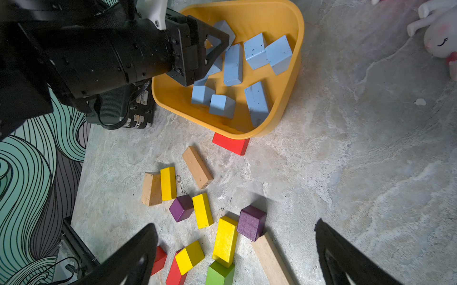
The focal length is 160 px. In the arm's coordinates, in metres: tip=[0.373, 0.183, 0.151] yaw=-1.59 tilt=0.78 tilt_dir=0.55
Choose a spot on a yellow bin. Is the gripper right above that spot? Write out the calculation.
Yellow bin: at (273, 18)
Spot straight below the gripper: (284, 197)
Offset right in the picture ~ 0.007 m (as if seen from straight overhead; perspective puts the point's pixel left of the landing spot)
Offset up in the picture ~ 0.220 m
Picture right, in the arm's axes = (cos(yaw), sin(yaw)) = (cos(-1.59), sin(-1.59)) = (-0.019, -1.000)
Picture up, in the arm's axes = (-sin(yaw), cos(yaw)) = (1.000, -0.019)
Move = offset right * picture right + offset up * picture up = 0.007 * (-0.019, -1.000) + 0.220 * (1.000, -0.019) = (0.220, -0.011) m
Goal = tip + move = (0.373, 0.183) + (0.220, -0.011) = (0.593, 0.172) m
Distance to move = sqrt(0.220**2 + (-0.011)**2) = 0.220 m
Lined up (within 0.02 m)? 0.220 >= 0.02, so no
